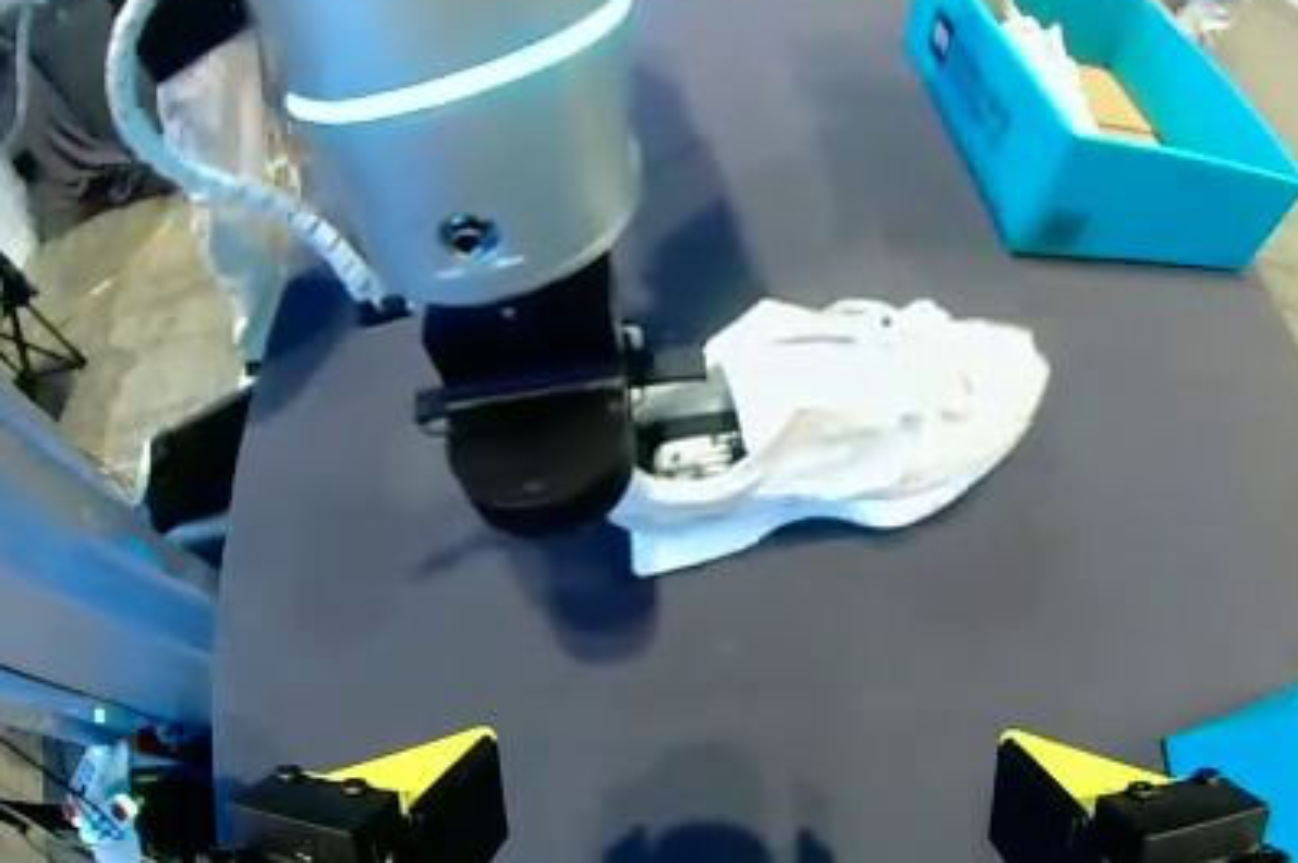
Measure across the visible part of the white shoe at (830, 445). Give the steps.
Actual size ≈ 12.4 cm
Endpoints: (805, 313), (845, 522)
Size in pixels = √((845 - 805)² + (522 - 313)²) = 213 px
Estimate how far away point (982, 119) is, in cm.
53.8
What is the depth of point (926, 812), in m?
0.366
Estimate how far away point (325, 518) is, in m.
0.417
